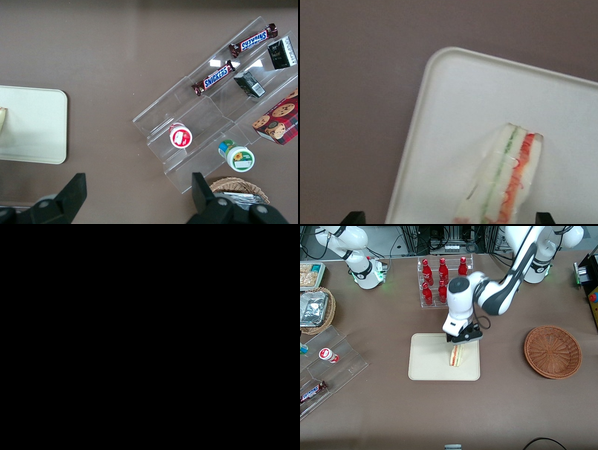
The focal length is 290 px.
The sandwich @ (501, 185) lies at roughly 29.0cm from the camera.
The depth at the spot at (461, 101) is 35.9cm.
From the lens, the spot at (396, 114) is about 37.0cm away.
The estimated depth of the spot at (420, 57) from the camera is 37.2cm.
The distance from the sandwich @ (501, 185) to the spot at (461, 101) is 11.9cm.
The distance of the spot at (396, 114) from the spot at (420, 57) is about 7.7cm.
